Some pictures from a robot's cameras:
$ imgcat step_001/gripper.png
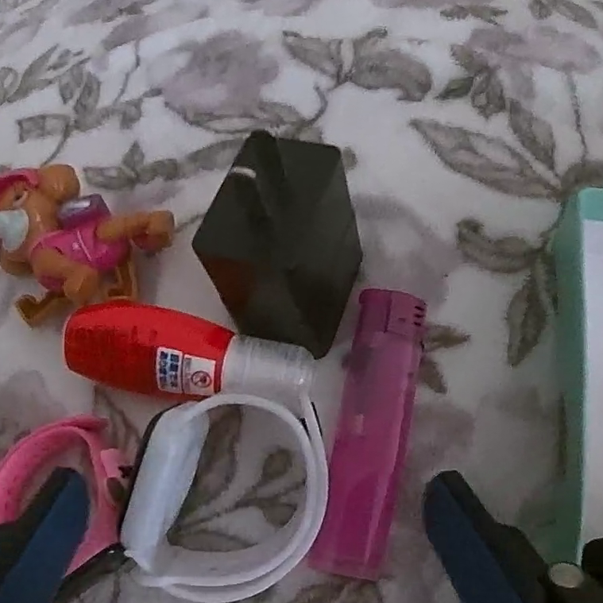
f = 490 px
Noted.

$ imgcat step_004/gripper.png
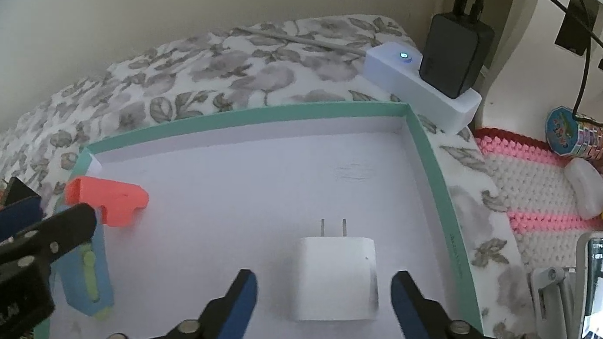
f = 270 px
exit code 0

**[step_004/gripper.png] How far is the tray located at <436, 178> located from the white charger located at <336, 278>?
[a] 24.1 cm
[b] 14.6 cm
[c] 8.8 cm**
[c]

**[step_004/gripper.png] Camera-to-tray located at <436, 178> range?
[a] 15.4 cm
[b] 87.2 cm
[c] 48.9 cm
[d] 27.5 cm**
[a]

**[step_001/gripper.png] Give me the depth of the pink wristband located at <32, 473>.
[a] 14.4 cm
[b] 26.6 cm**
[a]

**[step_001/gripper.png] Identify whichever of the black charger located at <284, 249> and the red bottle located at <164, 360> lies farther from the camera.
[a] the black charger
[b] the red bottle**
[b]

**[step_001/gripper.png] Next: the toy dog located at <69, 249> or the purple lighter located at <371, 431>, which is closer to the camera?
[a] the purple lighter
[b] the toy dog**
[a]

